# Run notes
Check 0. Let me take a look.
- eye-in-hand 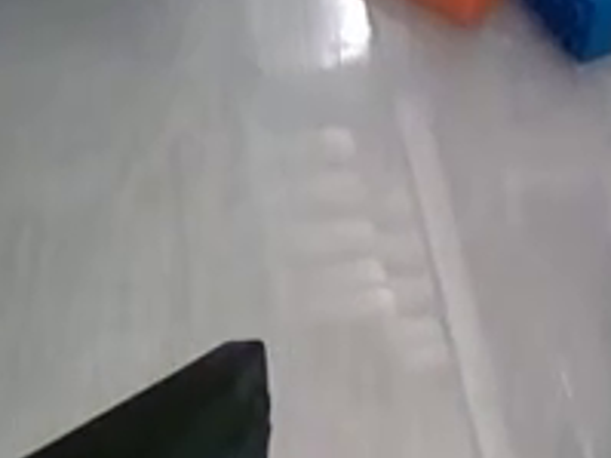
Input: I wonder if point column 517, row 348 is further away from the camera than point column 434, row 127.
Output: no
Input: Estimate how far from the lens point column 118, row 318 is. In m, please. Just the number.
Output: 0.342
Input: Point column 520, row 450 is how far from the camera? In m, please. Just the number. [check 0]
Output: 0.305
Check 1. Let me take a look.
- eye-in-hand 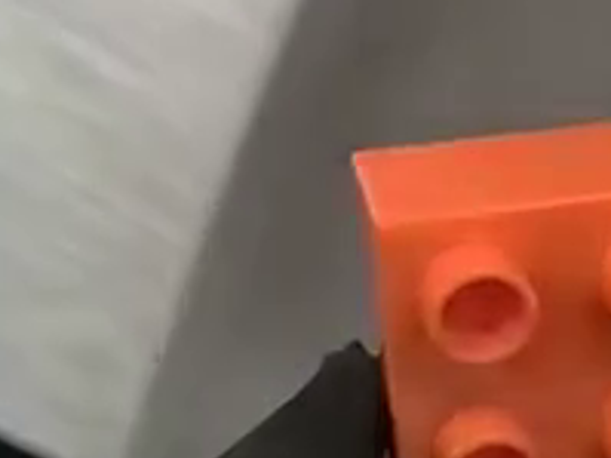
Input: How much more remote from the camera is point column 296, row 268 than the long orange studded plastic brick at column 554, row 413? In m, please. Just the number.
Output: 0.106
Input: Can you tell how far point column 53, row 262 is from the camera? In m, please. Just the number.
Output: 0.207
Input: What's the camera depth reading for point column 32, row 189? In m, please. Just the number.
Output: 0.202
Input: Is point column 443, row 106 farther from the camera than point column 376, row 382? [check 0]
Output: yes
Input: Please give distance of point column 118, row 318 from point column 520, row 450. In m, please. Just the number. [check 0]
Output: 0.138
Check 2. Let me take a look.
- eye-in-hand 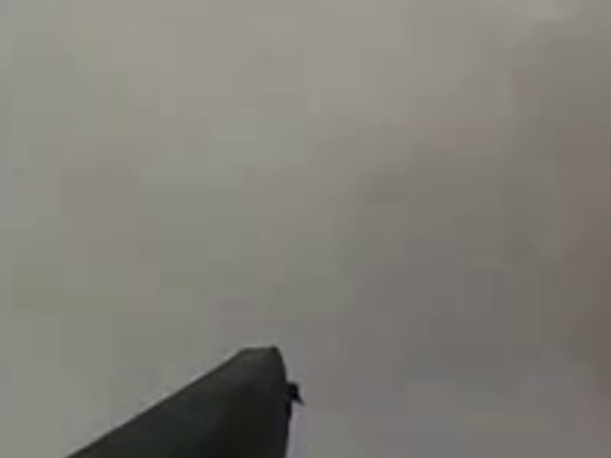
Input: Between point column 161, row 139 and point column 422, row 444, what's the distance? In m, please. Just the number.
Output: 0.058
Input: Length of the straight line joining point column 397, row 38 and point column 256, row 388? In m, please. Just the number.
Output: 0.060
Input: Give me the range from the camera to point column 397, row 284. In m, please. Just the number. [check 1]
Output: 0.085
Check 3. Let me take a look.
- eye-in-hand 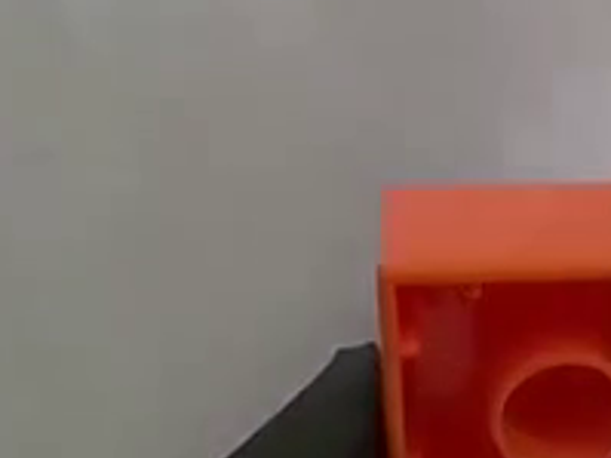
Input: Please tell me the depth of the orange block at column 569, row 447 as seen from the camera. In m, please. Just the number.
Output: 0.085
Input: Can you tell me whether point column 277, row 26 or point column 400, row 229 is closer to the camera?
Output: point column 400, row 229
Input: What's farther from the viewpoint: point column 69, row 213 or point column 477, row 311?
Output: point column 69, row 213
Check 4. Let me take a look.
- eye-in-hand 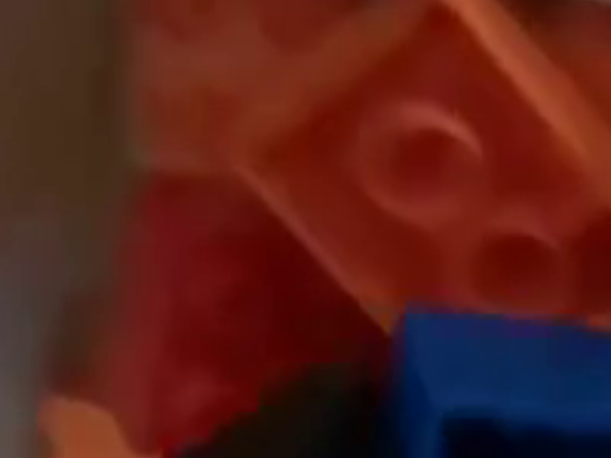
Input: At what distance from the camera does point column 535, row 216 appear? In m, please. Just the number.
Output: 0.105
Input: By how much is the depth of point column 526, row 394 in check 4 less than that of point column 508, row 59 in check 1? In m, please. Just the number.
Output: 0.082
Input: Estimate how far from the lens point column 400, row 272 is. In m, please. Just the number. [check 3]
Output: 0.081
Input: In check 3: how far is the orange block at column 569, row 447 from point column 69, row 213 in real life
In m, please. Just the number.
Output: 0.215
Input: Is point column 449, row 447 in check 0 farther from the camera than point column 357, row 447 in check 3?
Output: yes
